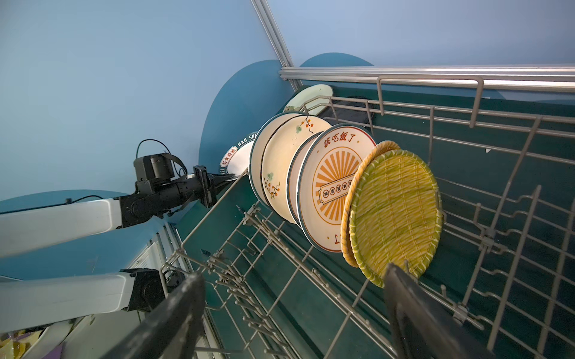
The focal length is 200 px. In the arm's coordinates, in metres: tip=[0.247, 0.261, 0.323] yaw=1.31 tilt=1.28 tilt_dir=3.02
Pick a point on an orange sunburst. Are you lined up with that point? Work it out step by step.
Orange sunburst: at (333, 192)
Spot straight below the gripper: (377, 343)
Gap right in the image ≈ -0.001 m
Gap up in the image ≈ 0.171 m
Image right, in the arm's axes = (cos(yaw), sin(yaw)) = (cos(1.31), sin(1.31)) = (0.258, 0.966)
Image up, in the arm's axes = (-sin(yaw), cos(yaw)) = (-0.966, 0.258)
Move = gap right * image right + gap up * image up = -0.001 * (0.258, 0.966) + 0.171 * (-0.966, 0.258) = (-0.165, 0.043) m
Target = tip + move = (0.247, 0.261) + (-0.165, 0.043) = (0.082, 0.304) m
Length of the move = sqrt((-0.165)^2 + 0.043^2) = 0.171 m
Lined up (within 0.02 m)? 0.171 >= 0.02, so no
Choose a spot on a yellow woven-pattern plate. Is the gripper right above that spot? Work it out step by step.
Yellow woven-pattern plate: at (395, 211)
Spot straight below the gripper: (377, 343)
Gap right in the image ≈ 0.078 m
Gap up in the image ≈ 0.127 m
Image right, in the arm's axes = (cos(yaw), sin(yaw)) = (cos(1.31), sin(1.31)) = (0.258, 0.966)
Image up, in the arm's axes = (-sin(yaw), cos(yaw)) = (-0.966, 0.258)
Move = gap right * image right + gap up * image up = 0.078 * (0.258, 0.966) + 0.127 * (-0.966, 0.258) = (-0.103, 0.108) m
Target = tip + move = (0.247, 0.261) + (-0.103, 0.108) = (0.144, 0.369) m
Length of the move = sqrt((-0.103)^2 + 0.108^2) = 0.149 m
Lined up (within 0.02 m)? 0.149 >= 0.02, so no
